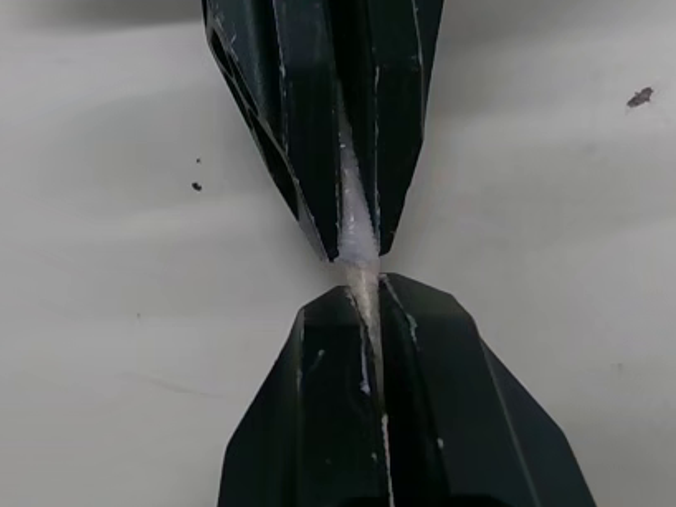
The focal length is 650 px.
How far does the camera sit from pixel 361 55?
96mm

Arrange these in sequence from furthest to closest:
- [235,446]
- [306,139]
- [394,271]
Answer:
[394,271], [306,139], [235,446]

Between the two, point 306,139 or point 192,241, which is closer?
point 306,139

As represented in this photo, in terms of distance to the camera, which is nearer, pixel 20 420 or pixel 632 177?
pixel 20 420

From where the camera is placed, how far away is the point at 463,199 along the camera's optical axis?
0.421 feet

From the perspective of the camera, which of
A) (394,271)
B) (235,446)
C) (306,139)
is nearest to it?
(235,446)

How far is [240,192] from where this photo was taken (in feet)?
0.414

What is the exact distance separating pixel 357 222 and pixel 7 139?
79mm

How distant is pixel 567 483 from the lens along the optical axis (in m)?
0.063

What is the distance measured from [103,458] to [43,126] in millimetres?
69

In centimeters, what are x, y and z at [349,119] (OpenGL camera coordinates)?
(0.2, 2.1, -10.2)

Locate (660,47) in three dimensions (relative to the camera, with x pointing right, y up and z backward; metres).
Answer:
(0.073, 0.047, -0.149)

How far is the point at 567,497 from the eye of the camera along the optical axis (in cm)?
6.2

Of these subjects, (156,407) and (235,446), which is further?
(156,407)

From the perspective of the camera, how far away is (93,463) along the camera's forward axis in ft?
0.342

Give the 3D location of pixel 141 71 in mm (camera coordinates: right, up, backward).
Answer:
(-42, 39, -137)

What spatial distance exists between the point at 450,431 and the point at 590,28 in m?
0.119

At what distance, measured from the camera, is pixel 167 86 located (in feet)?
0.445

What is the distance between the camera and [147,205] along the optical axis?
124 millimetres

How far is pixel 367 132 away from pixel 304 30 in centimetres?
1.7

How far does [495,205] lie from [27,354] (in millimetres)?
91

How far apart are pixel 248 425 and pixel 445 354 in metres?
0.023

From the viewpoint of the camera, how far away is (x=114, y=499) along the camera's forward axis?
0.102 m
